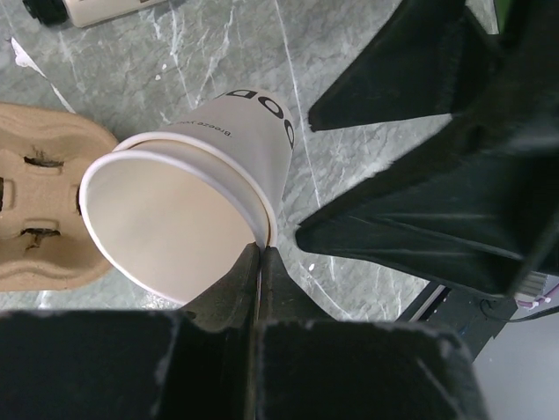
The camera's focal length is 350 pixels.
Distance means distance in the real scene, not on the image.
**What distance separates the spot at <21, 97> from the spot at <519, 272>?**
It's about 31.0cm.

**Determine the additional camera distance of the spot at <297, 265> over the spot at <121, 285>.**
The gap is 7.0cm.

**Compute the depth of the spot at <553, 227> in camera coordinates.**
Its depth is about 9.1cm.

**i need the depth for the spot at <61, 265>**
I'd estimate 20.8cm.

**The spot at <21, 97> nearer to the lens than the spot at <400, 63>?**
no

